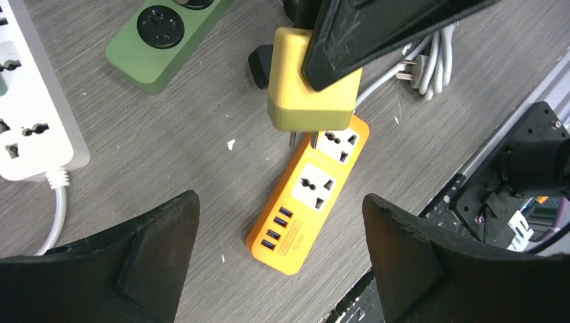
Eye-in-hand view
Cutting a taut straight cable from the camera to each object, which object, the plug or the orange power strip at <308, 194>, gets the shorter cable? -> The plug.
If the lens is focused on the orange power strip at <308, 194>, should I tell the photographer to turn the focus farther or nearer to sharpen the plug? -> Nearer.
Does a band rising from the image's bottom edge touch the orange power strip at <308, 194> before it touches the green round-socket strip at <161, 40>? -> Yes.
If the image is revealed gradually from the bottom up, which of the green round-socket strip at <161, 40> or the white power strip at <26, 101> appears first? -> The white power strip.
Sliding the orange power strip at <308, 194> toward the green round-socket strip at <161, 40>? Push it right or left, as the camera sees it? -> Left.
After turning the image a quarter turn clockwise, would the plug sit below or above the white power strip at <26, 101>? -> Below.
